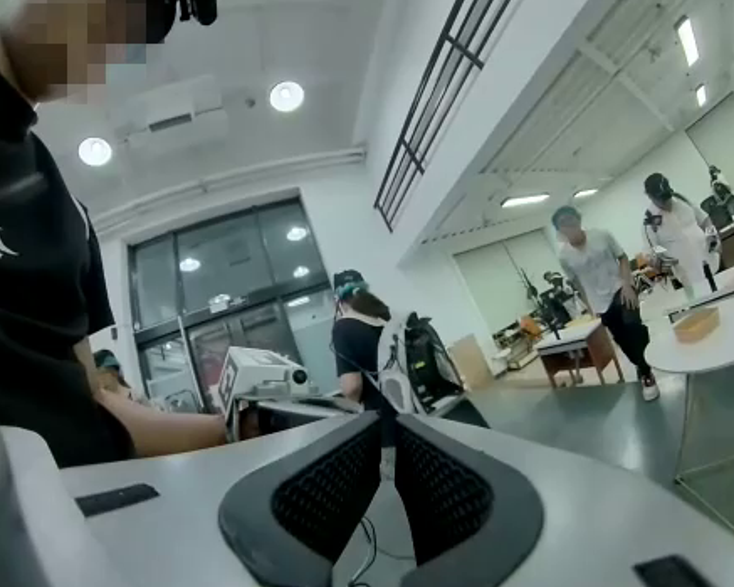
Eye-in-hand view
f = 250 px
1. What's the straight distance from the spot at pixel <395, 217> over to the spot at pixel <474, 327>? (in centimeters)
Measured in 3D, the distance from the spot at pixel <395, 217> to the spot at pixel <474, 327> is 241.1 centimeters.
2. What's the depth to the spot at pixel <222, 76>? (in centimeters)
Along the camera's viewing axis, the spot at pixel <222, 76> is 283.7 centimeters out.
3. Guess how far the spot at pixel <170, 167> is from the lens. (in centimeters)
The spot at pixel <170, 167> lies at roughly 359.5 centimeters from the camera.
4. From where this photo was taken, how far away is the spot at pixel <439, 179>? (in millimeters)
Along the camera's viewing axis, the spot at pixel <439, 179> is 2638 millimeters out.
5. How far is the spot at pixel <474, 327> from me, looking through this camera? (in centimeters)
The distance from the camera to the spot at pixel <474, 327> is 435.8 centimeters.
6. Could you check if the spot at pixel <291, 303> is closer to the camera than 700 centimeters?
yes
